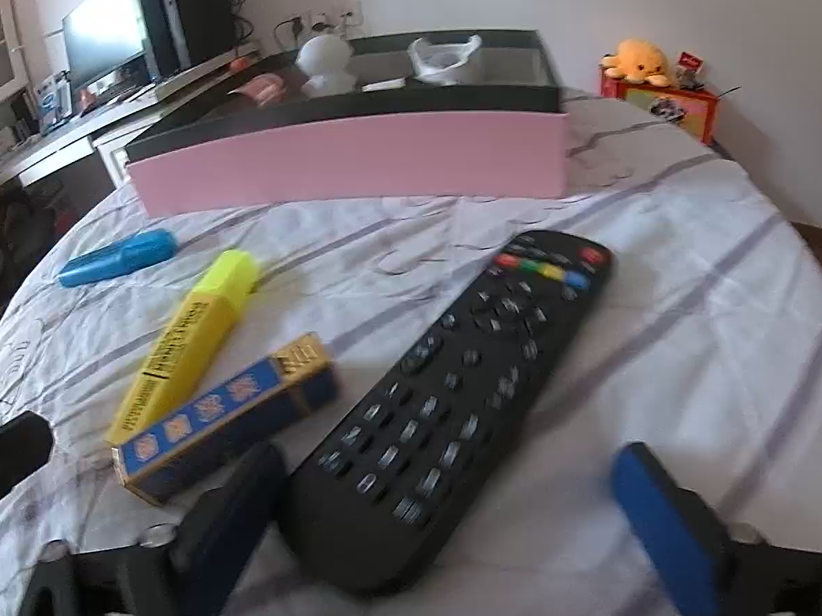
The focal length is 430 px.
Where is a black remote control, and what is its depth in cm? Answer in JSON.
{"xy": [373, 504], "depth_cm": 9.4}
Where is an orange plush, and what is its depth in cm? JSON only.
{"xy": [641, 62], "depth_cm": 87.0}
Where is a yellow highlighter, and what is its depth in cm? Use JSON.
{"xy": [185, 348], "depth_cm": 13.7}
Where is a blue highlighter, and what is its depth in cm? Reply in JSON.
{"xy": [143, 249], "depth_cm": 19.0}
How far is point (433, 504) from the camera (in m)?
0.09
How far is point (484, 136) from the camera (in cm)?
18.7
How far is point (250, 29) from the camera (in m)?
1.04
